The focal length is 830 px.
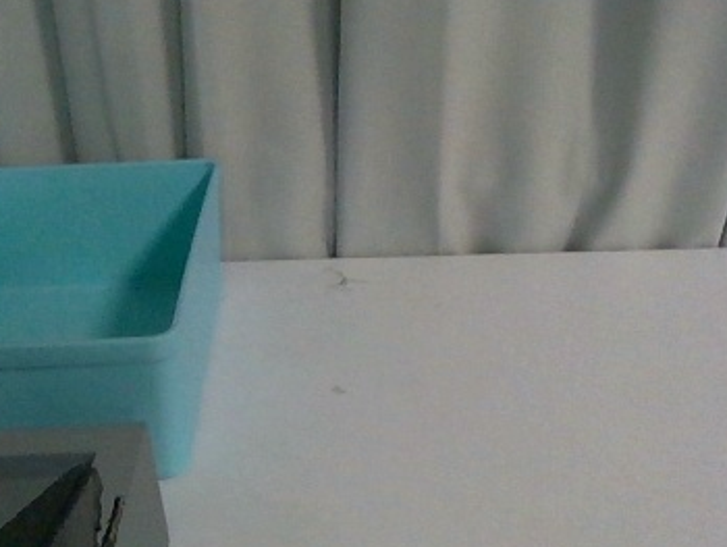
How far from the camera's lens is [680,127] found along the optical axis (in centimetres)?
63.3

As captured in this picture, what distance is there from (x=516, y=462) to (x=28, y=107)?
42.7 centimetres

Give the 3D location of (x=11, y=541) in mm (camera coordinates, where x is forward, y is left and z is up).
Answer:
(81, 35, -27)

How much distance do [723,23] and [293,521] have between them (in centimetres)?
44.3

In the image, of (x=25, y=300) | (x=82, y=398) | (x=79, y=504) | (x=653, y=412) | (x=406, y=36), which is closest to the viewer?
(x=79, y=504)

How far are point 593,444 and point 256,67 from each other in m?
0.347

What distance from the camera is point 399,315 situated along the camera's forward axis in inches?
24.27

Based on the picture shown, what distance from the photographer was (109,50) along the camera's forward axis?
578 mm

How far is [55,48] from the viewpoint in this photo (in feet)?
1.955

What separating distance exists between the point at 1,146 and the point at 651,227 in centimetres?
51.8

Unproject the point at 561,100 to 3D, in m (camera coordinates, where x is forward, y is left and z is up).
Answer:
(0.628, -0.149, 0.129)

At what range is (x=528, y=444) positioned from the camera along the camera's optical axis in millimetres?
495

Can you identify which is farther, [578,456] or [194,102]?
[194,102]

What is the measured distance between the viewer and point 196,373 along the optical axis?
48.8 cm

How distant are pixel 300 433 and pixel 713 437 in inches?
9.78

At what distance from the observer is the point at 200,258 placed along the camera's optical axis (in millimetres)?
505

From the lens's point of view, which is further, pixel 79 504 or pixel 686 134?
pixel 686 134

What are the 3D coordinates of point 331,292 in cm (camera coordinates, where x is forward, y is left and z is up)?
(64.3, 2.5, -1.5)

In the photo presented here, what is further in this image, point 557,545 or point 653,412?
point 653,412

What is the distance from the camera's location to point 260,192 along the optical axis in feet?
2.157

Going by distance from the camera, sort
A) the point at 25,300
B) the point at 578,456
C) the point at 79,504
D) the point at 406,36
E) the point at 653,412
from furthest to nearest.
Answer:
the point at 25,300
the point at 406,36
the point at 653,412
the point at 578,456
the point at 79,504

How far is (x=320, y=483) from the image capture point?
46.5cm

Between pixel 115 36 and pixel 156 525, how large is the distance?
0.344 m
